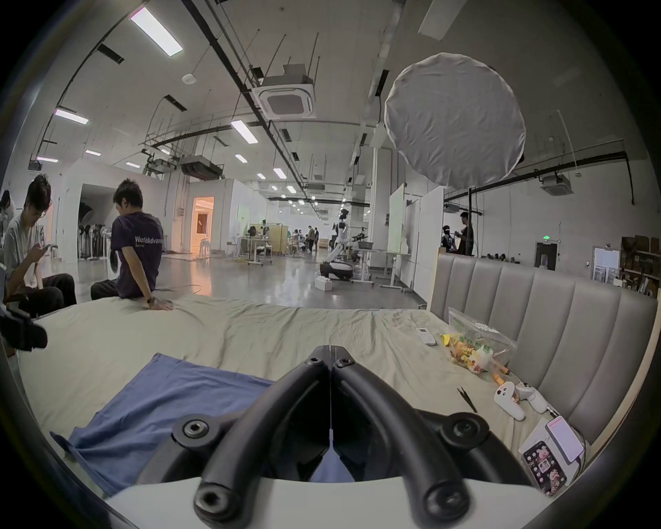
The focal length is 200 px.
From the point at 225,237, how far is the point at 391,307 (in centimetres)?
625.4

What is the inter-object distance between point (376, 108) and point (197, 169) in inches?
238.01

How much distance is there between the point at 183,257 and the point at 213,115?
14.995ft

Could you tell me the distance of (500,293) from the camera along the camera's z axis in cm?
52.2

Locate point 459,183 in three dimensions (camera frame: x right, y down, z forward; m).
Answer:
(0.787, -0.495, 0.962)

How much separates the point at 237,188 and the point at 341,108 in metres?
4.681

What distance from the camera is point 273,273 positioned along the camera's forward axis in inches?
172.69

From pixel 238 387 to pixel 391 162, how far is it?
6762 millimetres

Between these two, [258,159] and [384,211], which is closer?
[384,211]

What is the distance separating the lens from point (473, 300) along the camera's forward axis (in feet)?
2.189

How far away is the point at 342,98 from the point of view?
4.059 meters

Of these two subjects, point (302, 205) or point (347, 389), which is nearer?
point (347, 389)

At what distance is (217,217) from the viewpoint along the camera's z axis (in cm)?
637.7

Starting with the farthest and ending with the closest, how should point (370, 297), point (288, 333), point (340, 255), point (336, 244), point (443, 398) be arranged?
point (340, 255), point (336, 244), point (370, 297), point (288, 333), point (443, 398)

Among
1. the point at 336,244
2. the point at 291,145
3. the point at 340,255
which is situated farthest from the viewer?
the point at 291,145

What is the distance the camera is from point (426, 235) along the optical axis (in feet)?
9.490

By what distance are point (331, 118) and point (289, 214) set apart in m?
3.812

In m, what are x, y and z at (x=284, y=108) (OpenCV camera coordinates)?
(-0.842, -2.835, 2.750)

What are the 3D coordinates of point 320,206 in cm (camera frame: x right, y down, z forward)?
(-38.7, -220.1, 722.2)

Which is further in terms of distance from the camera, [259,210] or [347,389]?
[259,210]

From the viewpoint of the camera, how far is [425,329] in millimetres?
784

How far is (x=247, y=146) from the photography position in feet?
19.420

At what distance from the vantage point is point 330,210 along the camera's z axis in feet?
23.739
